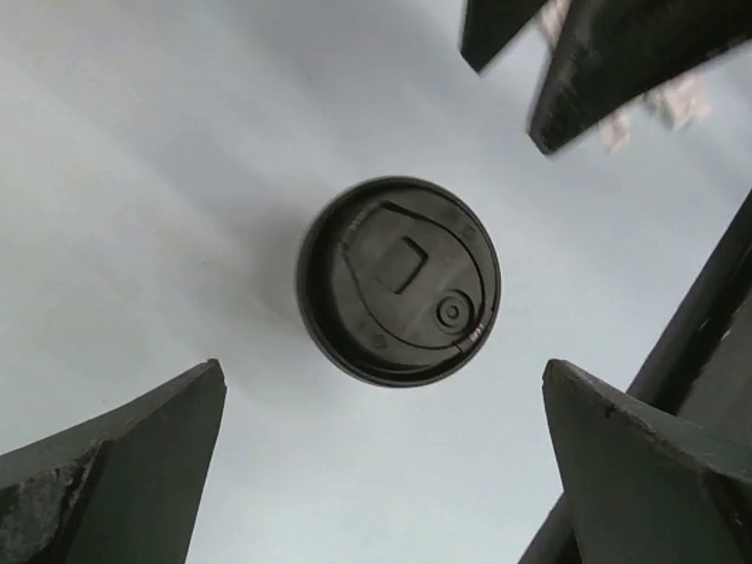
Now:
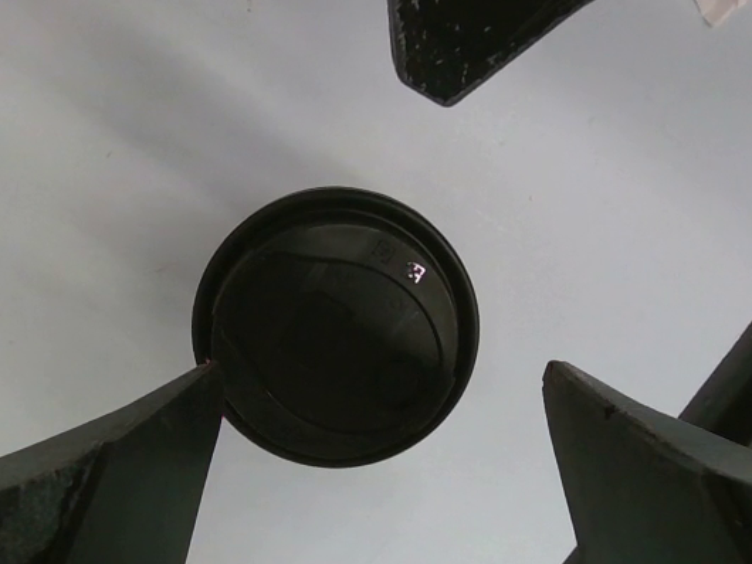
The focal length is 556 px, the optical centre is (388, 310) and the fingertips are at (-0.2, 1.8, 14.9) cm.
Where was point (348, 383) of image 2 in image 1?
[420, 308]
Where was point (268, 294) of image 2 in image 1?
[373, 233]
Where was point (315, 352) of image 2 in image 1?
[400, 281]
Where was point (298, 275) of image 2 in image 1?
[394, 223]
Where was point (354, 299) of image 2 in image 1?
[429, 247]
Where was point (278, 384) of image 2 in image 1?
[371, 302]
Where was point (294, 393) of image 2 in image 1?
[381, 310]
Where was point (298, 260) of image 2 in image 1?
[395, 211]
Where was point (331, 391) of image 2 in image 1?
[407, 312]
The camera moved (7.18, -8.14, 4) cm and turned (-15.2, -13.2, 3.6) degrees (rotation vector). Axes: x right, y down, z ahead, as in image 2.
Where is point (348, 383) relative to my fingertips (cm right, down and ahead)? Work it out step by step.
In image 1: (420, 308)
Lens distortion: small
Without the rotation = (420, 308) rotated by (15.2, 13.2, -3.6) degrees = (552, 146)
Disparity in y = 146 - 383 = -237 px
Pixels from centre = 146 - 310 = -164 px
Depth = (focal length × move down - pixels from centre × move ahead) / disparity = (556 × (-8.14) - (-164) × 4) / (-237) = (-4525.84 - (-656)) / (-237) = -3869.84 / (-237) = 16.3 cm
Right of the camera = (x - centre x) × depth / focal length = (348 - 388) × 16.3 / 556 = -1.2 cm
Down from the camera = (y - centre y) × depth / focal length = (383 - 310) × 16.3 / 556 = 2.1 cm
From the fingertips = (right, down, depth) - fingertips = (-1.2, 2.1, 16.3) - (-0.2, 1.8, 14.9) = (-1.0, 0.3, 1.4) cm
Would the fingertips close on that exact spot? maybe
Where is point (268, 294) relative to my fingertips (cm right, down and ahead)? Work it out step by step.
In image 1: (373, 233)
Lens distortion: small
Without the rotation = (373, 233) rotated by (15.2, 13.2, -3.6) degrees = (497, 66)
Disparity in x = 497 - 268 = 229 px
Pixels from centre = 497 - 388 = 109 px
Depth = (focal length × move right - pixels from centre × move ahead) / disparity = (556 × 7.18 - 109 × 4) / 229 = (3992.08 - 436) / 229 = 3556.08 / 229 = 15.5 cm
Right of the camera = (x - centre x) × depth / focal length = (268 - 388) × 15.5 / 556 = -3.3 cm
Down from the camera = (y - centre y) × depth / focal length = (294 - 310) × 15.5 / 556 = -0.4 cm
From the fingertips = (right, down, depth) - fingertips = (-3.3, -0.4, 15.5) - (-0.2, 1.8, 14.9) = (-3.1, -2.2, 0.6) cm
Would the fingertips close on that exact spot? no
